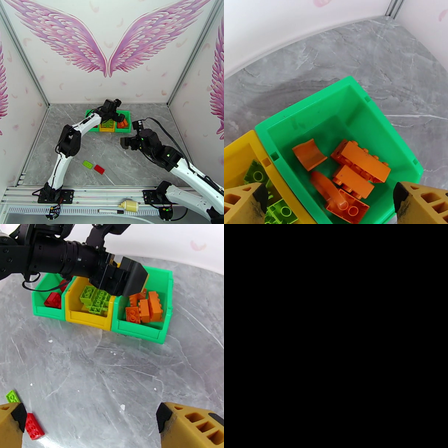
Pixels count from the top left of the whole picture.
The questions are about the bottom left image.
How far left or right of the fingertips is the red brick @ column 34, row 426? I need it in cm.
Left by 13.0 cm.
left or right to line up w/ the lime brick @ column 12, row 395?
Left.
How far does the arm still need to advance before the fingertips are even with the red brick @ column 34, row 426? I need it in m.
0.107 m.
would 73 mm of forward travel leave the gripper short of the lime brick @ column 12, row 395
Yep.
